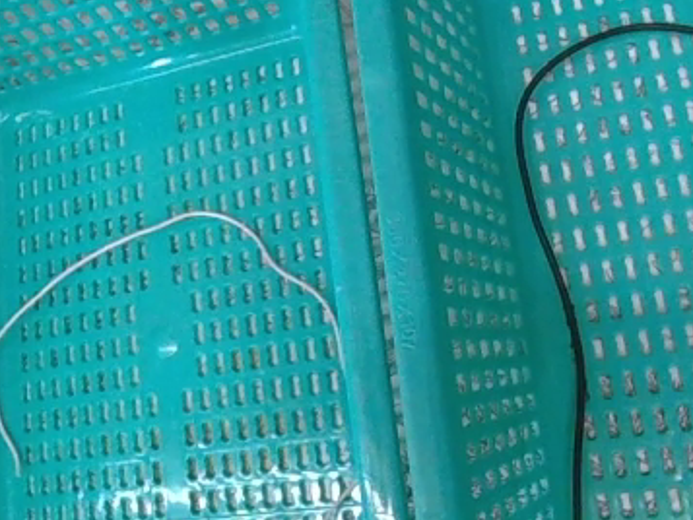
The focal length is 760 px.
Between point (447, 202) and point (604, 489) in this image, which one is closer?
point (447, 202)

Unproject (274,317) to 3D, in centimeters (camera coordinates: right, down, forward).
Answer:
(-3.3, 2.6, 35.2)

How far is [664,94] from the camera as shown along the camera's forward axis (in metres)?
0.313

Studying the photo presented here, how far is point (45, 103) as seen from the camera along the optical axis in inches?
15.97

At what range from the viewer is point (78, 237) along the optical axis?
0.392m

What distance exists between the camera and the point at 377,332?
23.2cm

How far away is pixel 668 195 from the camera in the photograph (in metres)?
0.308

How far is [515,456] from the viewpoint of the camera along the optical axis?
270 millimetres

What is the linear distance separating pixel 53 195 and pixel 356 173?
0.223m

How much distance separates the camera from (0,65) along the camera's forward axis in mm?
382

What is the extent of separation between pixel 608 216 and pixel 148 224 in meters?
0.218

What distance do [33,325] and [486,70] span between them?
257 millimetres

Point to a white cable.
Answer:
[198, 214]

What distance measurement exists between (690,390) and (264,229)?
0.641ft

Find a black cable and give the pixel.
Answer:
(579,381)

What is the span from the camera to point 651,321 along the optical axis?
30.4 centimetres

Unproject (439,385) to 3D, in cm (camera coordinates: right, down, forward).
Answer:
(2.7, 3.7, 22.5)

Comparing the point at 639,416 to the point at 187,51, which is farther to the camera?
the point at 187,51
